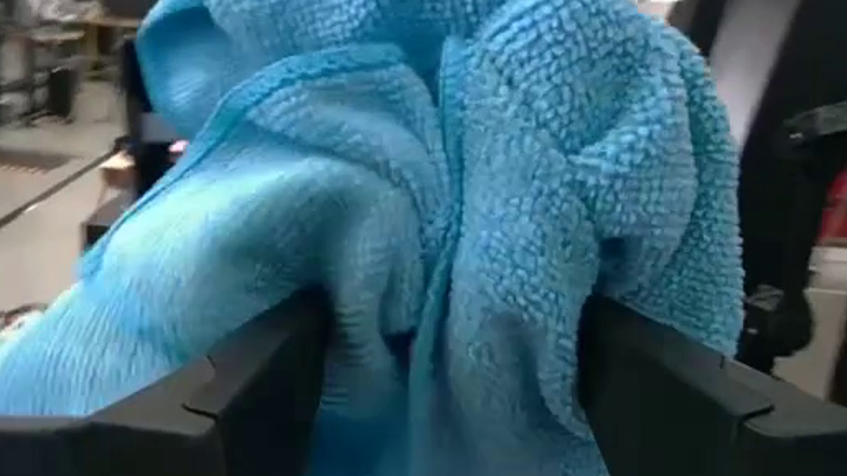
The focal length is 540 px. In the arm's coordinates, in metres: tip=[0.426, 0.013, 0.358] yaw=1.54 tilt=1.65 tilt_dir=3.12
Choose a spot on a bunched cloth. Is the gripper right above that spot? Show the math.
Bunched cloth: at (449, 218)
Where the gripper would land: (453, 314)
Offset right in the picture ≈ -0.005 m
Offset up in the picture ≈ -0.010 m (as if seen from straight overhead; perspective puts the point's pixel above the landing spot)
Picture right, in the arm's axes = (cos(yaw), sin(yaw)) = (cos(1.54), sin(1.54)) = (0.031, 1.000)
Picture up, in the arm's axes = (-sin(yaw), cos(yaw)) = (-1.000, 0.031)
Move = offset right × picture right + offset up × picture up = -0.005 × (0.031, 1.000) + (-0.010) × (-1.000, 0.031) = (0.010, -0.005) m
Target = tip + move = (0.426, 0.013) + (0.010, -0.005) = (0.436, 0.008) m
Length of the move = √(0.010² + (-0.005)²) = 0.011 m
Lined up (within 0.02 m)? 0.011 < 0.02, so yes
